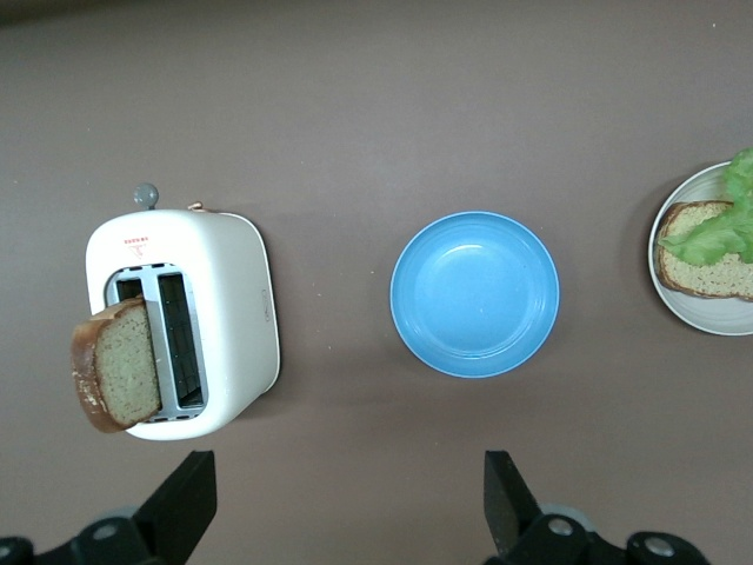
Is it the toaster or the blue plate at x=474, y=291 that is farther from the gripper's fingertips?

blue plate

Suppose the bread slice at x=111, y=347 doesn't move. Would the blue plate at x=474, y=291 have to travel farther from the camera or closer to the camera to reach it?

closer

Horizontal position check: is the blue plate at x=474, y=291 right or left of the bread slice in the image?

right

